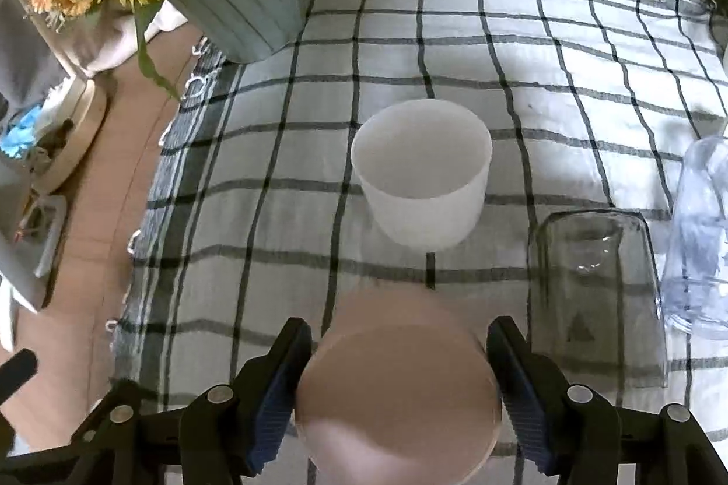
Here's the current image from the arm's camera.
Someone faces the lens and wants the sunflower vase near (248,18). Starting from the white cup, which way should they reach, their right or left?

Right.

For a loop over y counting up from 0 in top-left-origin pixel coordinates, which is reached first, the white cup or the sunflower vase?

The sunflower vase.

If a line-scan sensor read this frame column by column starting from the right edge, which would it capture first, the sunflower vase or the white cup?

The white cup.

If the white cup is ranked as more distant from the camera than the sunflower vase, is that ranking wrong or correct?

Wrong.

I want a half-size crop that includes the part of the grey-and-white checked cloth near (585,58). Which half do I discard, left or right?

Left.

